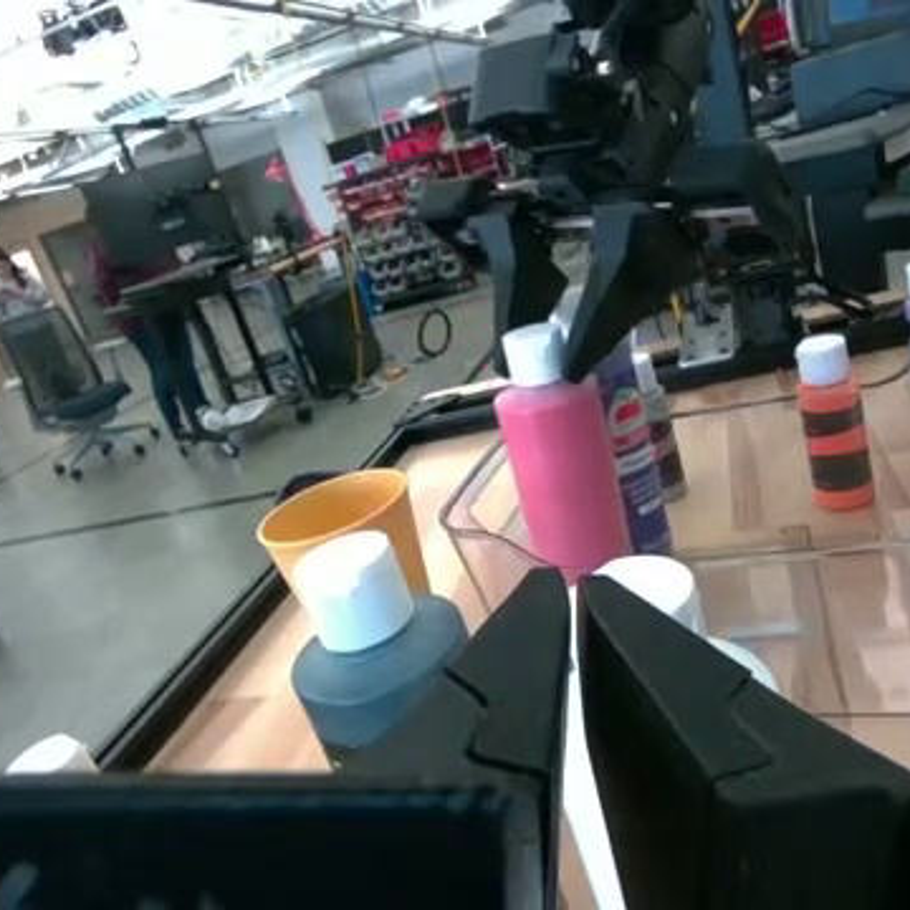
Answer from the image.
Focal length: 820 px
### distance from fingertips to the orange cup? (Unit: cm)
The Euclidean distance from the gripper fingertips to the orange cup is 34.8 centimeters.

